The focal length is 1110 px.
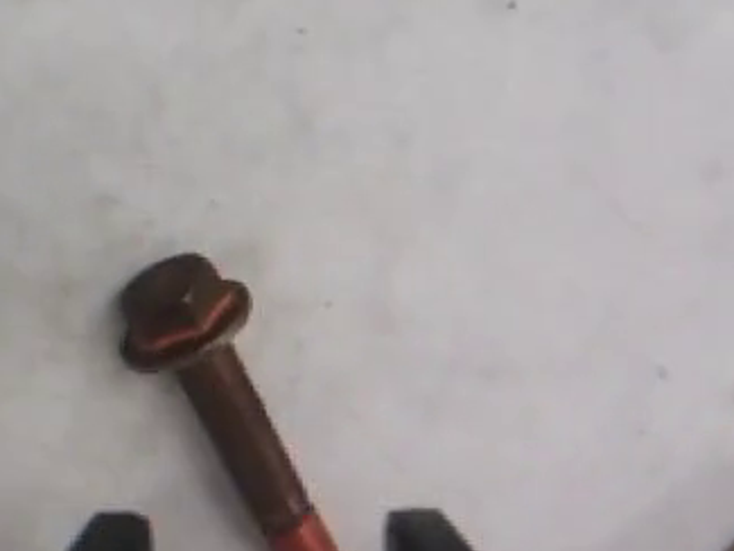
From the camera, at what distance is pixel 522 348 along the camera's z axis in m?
0.205

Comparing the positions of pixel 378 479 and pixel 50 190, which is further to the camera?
pixel 378 479

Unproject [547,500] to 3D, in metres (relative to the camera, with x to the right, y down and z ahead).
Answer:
(0.034, 0.043, 0.216)

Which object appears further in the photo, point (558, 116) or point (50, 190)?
point (558, 116)

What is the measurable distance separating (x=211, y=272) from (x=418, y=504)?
0.066m

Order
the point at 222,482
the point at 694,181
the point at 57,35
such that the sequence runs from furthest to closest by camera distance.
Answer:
the point at 694,181 > the point at 222,482 > the point at 57,35

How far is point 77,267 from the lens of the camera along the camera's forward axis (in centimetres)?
16.2

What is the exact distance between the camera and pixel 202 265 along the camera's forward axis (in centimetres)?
16.3

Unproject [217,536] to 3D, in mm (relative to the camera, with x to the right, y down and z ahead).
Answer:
(-25, 44, 183)

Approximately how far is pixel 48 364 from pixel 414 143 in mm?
70

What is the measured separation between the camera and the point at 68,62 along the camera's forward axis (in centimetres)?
15.6

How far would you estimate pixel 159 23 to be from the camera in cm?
16.1

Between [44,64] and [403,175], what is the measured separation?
0.062 metres

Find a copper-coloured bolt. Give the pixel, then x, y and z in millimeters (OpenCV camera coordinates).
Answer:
(233,439), at (-21, 26, 171)

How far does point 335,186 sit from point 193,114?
2.7 centimetres

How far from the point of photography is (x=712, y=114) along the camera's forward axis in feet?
0.702

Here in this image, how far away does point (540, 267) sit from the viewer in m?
0.203

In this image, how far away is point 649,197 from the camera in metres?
0.211
